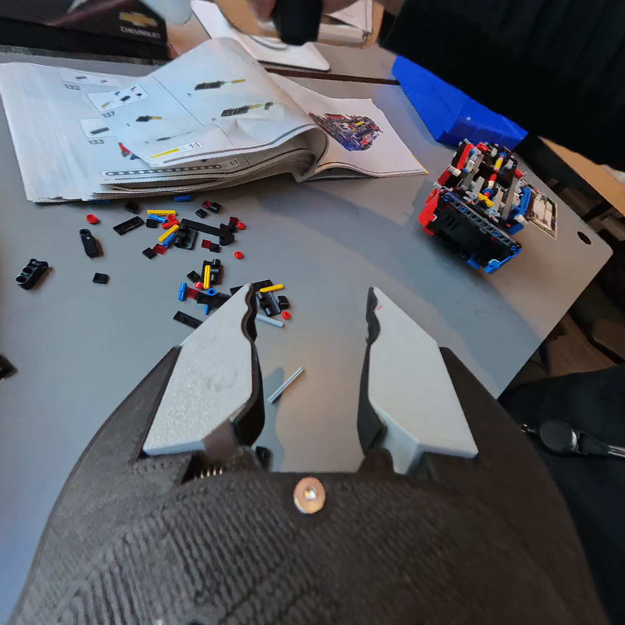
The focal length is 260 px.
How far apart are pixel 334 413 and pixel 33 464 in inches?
7.59

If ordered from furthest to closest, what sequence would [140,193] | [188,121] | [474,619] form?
[188,121] → [140,193] → [474,619]

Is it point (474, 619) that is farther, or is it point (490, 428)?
point (490, 428)

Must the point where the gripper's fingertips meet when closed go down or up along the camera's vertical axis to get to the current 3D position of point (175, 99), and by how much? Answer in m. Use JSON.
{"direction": "up", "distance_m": 0.219}

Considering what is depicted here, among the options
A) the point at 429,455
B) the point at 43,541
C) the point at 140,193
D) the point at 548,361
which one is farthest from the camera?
the point at 548,361

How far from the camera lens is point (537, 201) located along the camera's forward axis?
0.565 m

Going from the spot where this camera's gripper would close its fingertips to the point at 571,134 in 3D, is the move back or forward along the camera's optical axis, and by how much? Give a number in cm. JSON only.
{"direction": "forward", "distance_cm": 8.0}

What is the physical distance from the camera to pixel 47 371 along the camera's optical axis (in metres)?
0.172

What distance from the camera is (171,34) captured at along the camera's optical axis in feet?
1.291

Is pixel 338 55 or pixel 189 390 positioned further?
pixel 338 55

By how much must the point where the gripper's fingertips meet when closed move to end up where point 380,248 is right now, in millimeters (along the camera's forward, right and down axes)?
(182, 86, -67)

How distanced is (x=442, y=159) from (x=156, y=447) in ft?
2.057

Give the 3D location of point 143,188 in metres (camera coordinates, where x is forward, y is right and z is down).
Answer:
(0.247, -0.159, -0.116)

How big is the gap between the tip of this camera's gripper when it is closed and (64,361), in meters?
0.176

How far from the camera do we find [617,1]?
0.557ft

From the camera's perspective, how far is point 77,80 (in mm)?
284

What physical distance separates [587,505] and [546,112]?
0.328 meters

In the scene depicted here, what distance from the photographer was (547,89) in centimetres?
20.9

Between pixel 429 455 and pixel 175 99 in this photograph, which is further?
pixel 175 99

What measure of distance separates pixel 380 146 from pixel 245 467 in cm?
52.2

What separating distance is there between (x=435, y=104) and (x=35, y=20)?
0.616 metres

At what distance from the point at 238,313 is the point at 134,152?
0.807ft

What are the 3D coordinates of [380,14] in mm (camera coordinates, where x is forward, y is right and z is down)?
(475, 123, -540)

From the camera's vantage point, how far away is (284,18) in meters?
0.204

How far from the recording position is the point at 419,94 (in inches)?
22.18

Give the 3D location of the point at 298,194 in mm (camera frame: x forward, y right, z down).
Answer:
(329, -17, -148)

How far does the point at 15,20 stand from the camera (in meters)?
0.301
